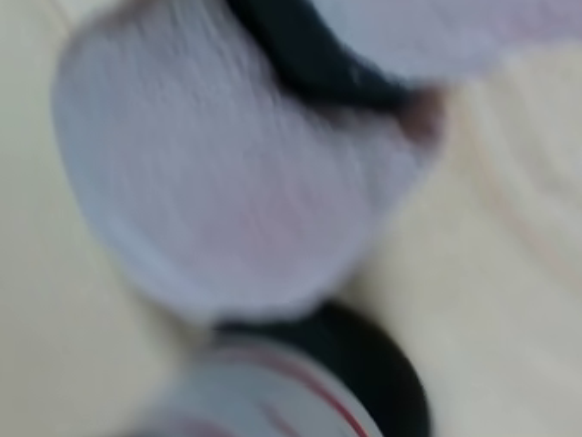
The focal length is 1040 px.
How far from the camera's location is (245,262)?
0.25 meters

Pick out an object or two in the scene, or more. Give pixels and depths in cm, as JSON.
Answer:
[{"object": "blurred towel", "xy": [219, 166], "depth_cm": 24.3}]

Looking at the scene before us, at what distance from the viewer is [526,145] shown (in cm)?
30.0

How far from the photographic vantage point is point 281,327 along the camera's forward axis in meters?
0.34

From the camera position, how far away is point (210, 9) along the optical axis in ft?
0.77

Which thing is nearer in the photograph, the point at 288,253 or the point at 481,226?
the point at 288,253

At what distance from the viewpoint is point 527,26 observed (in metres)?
0.20

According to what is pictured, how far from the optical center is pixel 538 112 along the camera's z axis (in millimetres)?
295

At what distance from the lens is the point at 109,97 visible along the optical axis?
0.24 metres

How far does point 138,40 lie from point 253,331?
0.13 m

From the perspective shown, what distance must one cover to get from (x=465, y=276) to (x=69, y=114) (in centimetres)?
13.8

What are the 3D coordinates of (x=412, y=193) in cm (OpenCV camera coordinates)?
(3.7, -0.8, 32.2)

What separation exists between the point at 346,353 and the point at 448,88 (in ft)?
0.30

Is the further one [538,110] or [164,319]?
[164,319]

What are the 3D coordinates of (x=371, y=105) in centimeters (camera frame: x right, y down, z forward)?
(1.9, -2.6, 24.5)

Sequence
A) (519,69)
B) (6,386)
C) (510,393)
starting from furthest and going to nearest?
1. (6,386)
2. (510,393)
3. (519,69)

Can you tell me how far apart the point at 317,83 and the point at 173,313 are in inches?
6.71

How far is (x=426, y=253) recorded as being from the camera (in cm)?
32.9
